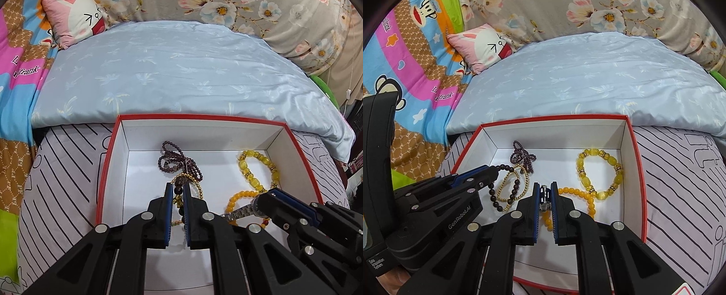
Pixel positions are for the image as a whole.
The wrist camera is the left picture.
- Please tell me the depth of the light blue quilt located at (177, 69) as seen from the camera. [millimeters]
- Roughly 285 mm from the viewpoint.
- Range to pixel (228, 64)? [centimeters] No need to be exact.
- Estimated at 35 cm.
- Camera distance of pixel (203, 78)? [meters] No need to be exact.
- Around 0.28 m.
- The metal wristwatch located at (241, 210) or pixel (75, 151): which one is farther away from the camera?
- Pixel (75, 151) is more distant.
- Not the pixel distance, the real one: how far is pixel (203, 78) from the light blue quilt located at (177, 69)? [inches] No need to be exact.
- Just about 2 in.
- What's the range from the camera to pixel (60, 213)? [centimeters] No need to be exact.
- Somewhere near 13 cm.
